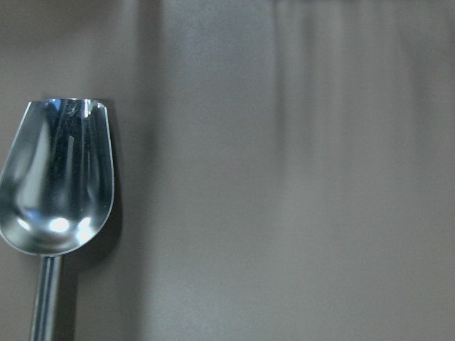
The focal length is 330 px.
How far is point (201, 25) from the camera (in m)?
0.335
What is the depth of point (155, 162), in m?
0.325
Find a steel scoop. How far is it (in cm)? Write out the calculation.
Position in the image: (57, 175)
Edge pixels: (56, 99), (56, 292)
Apparent span = 292 - 99 = 193 px
True span: about 17.1 cm
Distance = focal length * true span / apparent span = 330 * 17.1 / 193 = 29.2 cm
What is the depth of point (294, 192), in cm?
33.4
